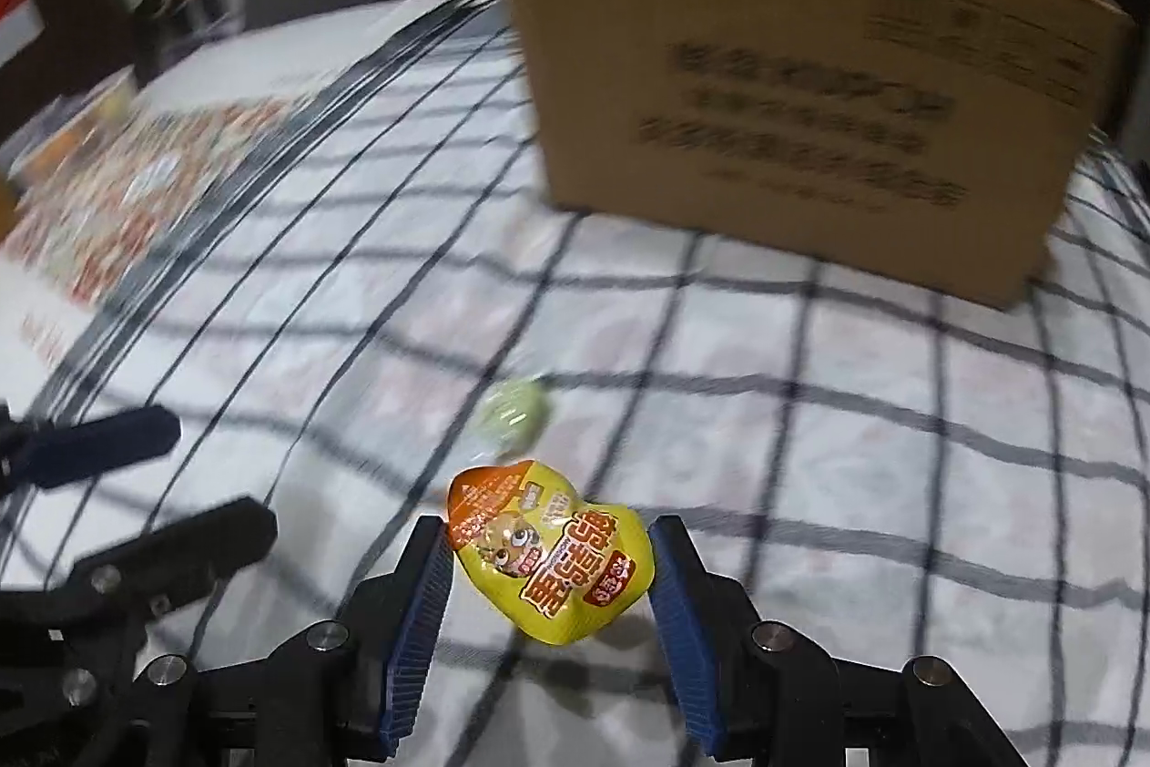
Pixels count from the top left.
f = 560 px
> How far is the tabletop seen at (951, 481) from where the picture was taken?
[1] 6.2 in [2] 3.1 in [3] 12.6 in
1
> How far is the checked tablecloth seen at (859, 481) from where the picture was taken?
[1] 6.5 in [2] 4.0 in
1
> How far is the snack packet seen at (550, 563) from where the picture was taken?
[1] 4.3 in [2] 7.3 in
1
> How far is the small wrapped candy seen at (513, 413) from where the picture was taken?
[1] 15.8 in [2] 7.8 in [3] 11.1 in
2
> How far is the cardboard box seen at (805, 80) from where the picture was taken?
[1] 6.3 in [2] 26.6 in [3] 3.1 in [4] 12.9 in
1
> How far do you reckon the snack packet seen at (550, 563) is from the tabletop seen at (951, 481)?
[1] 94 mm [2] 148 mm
2
